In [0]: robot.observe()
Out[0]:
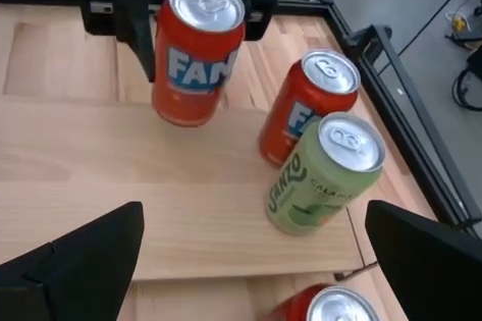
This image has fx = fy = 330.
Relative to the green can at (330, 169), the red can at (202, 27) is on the left in the image.
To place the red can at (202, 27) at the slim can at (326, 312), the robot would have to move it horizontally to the right in the image.
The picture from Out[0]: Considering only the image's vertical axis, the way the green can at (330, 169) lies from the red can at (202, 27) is down.
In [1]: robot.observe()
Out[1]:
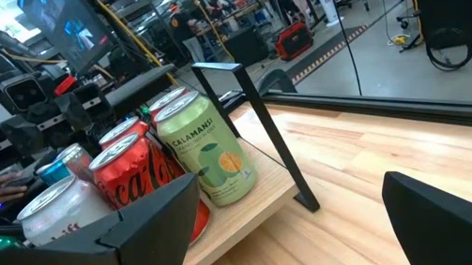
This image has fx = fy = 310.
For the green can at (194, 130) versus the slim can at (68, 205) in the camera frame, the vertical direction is up.
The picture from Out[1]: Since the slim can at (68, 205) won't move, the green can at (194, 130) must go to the left in the image to meet it.
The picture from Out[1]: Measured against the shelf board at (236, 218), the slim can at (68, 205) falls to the left in the image.
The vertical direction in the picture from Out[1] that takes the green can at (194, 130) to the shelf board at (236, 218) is down.
